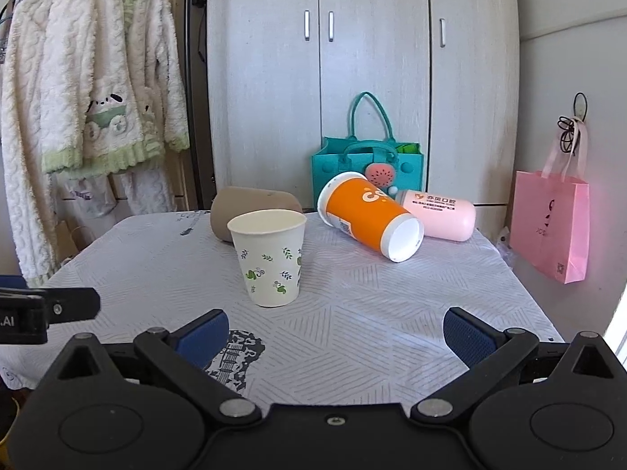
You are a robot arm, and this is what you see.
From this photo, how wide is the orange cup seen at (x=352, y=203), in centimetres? approximately 6.9 centimetres
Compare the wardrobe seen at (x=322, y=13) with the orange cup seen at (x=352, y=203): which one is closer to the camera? the orange cup
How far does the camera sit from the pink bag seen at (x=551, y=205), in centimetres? approximately 78.9 centimetres
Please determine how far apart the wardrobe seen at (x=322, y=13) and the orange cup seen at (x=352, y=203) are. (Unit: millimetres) approximately 768 millimetres
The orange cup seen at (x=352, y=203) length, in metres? approximately 0.151 metres
